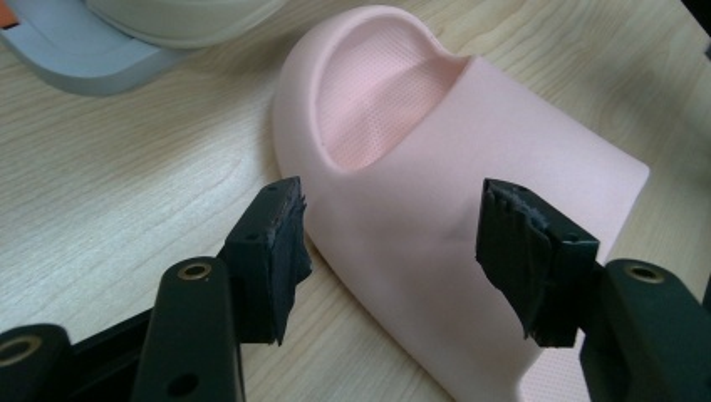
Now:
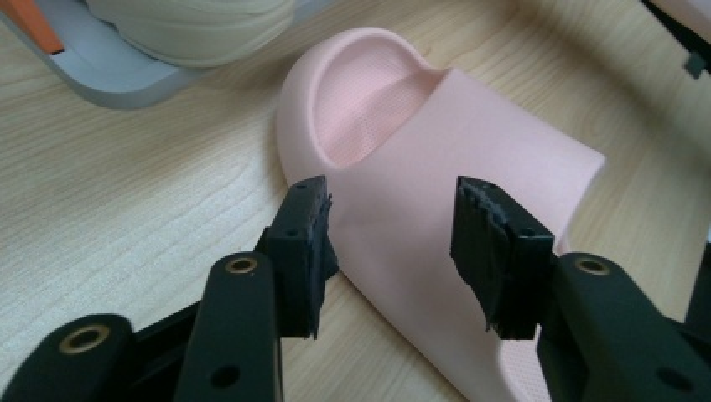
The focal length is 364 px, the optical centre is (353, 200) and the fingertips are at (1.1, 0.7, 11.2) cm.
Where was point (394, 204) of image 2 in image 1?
[409, 216]
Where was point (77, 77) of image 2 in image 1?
[36, 58]
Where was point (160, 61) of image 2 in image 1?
[136, 39]
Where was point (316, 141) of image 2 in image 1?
[318, 140]
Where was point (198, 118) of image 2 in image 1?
[183, 107]
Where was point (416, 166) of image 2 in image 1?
[436, 173]
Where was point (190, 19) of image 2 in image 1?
out of view
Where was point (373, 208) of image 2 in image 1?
[383, 219]
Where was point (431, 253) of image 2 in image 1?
[446, 260]
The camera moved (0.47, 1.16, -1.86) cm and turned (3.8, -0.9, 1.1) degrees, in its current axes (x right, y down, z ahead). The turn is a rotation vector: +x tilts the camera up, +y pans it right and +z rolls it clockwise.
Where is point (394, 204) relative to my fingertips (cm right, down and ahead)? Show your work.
Match in image 1: (409, 216)
Lens distortion: small
With the camera's turn undone = (409, 216) rotated by (-3.8, 0.9, -1.1) degrees = (416, 239)
Shift in y = 239 − 204 = 35 px
Pixels from centre = 239 − 200 = 39 px
Depth = (focal length × move down − pixels from centre × move ahead) ÷ shift = (364 × 1.16 − 39 × (-1.86)) ÷ 35 = (422.24 − (-72.54)) ÷ 35 = 494.78 ÷ 35 = 14.1 cm
Right of the camera = (x − centre x) × depth ÷ focal length = (394 − 353) × 14.1 ÷ 364 = 1.6 cm
Down from the camera = (y − centre y) × depth ÷ focal length = (204 − 200) × 14.1 ÷ 364 = 0.2 cm
From the fingertips = (right, down, depth) − fingertips = (1.6, 0.2, 14.1) − (1.1, 0.7, 11.2) = (0.5, -0.5, 2.9) cm
Between the fingers? no
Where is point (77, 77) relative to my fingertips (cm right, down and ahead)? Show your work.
Match in image 1: (36, 58)
Lens distortion: small
With the camera's turn undone = (36, 58) rotated by (-3.8, 0.9, -1.1) degrees = (50, 93)
Shift in x = 50 − 77 = -27 px
Pixels from centre = 50 − 353 = -303 px
Depth = (focal length × move right − pixels from centre × move ahead) ÷ shift = (364 × 0.47 − (-303) × (-1.86)) ÷ (-27) = (171.08 − 563.58) ÷ (-27) = -392.5 ÷ (-27) = 14.5 cm
Right of the camera = (x − centre x) × depth ÷ focal length = (77 − 353) × 14.5 ÷ 364 = -11.0 cm
Down from the camera = (y − centre y) × depth ÷ focal length = (77 − 200) × 14.5 ÷ 364 = -4.9 cm
From the fingertips = (right, down, depth) − fingertips = (-11.0, -4.9, 14.5) − (1.1, 0.7, 11.2) = (-12.1, -5.6, 3.3) cm
Between the fingers? no
